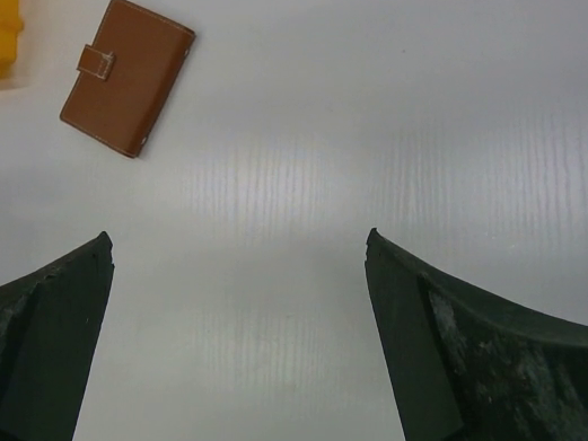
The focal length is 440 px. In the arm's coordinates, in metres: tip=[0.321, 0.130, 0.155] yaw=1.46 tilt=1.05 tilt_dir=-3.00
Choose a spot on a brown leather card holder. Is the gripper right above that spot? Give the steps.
Brown leather card holder: at (131, 64)
Going straight down, the gripper lands at: (337, 245)
Gap right in the picture ≈ -0.142 m
Gap up in the picture ≈ 0.133 m
Picture right, in the arm's axes = (cos(yaw), sin(yaw)) = (cos(1.46), sin(1.46)) = (0.111, 0.994)
Picture up, in the arm's axes = (-sin(yaw), cos(yaw)) = (-0.994, 0.111)
Move = gap right × picture right + gap up × picture up = -0.142 × (0.111, 0.994) + 0.133 × (-0.994, 0.111) = (-0.148, -0.126) m
Target = tip + move = (0.321, 0.130) + (-0.148, -0.126) = (0.173, 0.004) m
Length of the move = √((-0.148)² + (-0.126)²) = 0.194 m
Lined up (within 0.02 m)? 0.194 ≥ 0.02, so no
